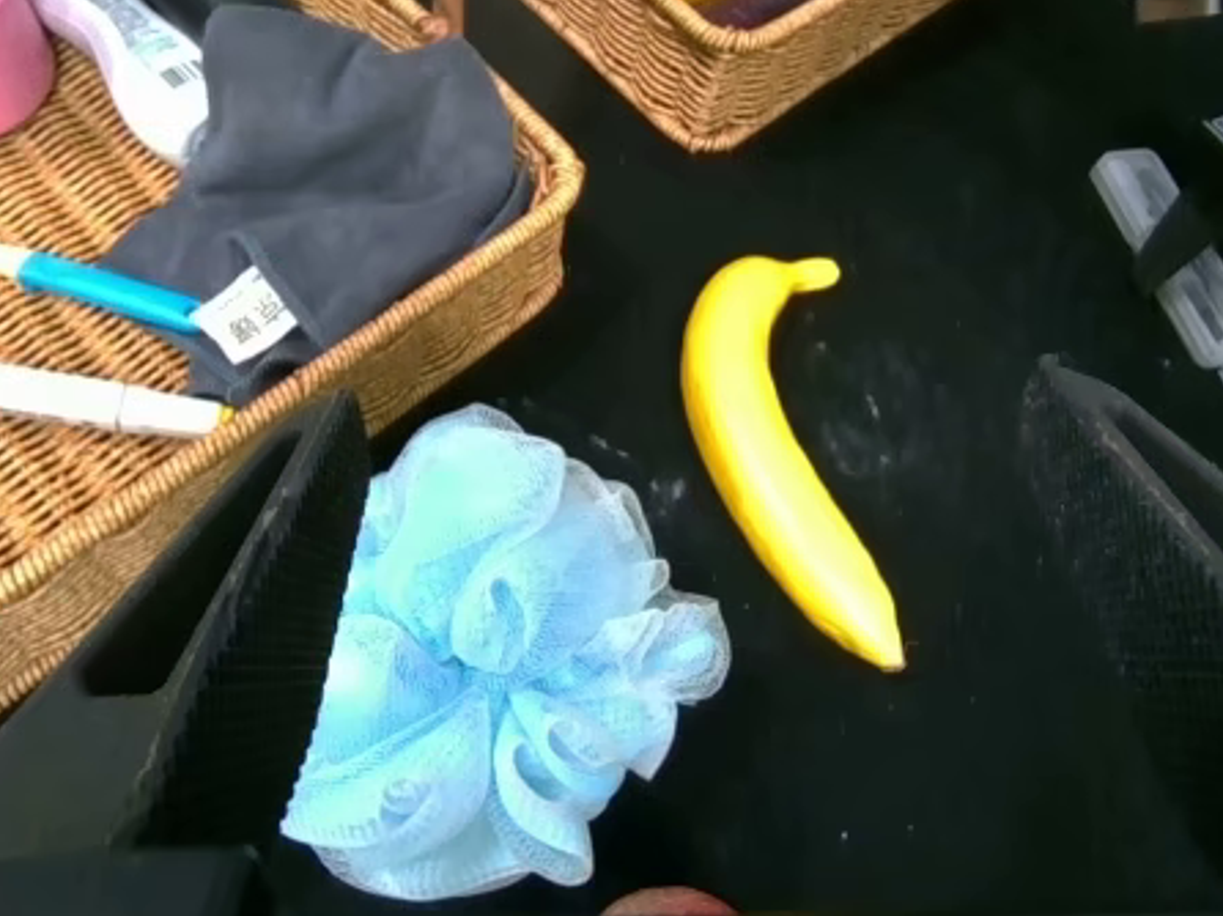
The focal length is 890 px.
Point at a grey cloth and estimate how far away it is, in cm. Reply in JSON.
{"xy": [355, 176], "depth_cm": 34.0}
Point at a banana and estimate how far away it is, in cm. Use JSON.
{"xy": [799, 536], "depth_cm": 33.3}
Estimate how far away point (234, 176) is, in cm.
34.8
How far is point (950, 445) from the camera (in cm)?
39.2
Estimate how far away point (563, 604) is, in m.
0.236
